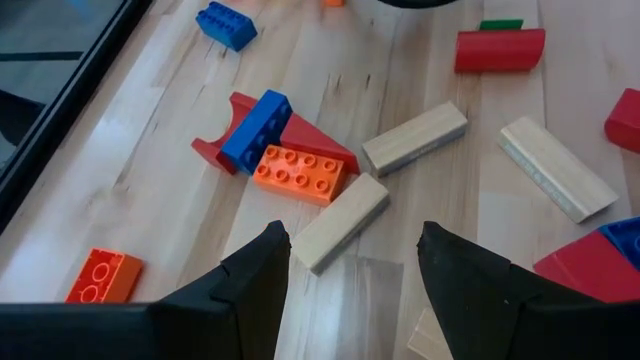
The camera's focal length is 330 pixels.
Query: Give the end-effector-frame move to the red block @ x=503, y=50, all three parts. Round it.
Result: Right: 5 inches; up: 3 inches; forward: 7 inches.
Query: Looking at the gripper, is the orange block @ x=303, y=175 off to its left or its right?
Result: Left.
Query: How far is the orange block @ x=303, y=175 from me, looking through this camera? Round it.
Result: About 9 inches.
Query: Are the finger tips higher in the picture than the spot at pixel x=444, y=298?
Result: Yes.
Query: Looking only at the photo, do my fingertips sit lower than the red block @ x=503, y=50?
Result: Yes.
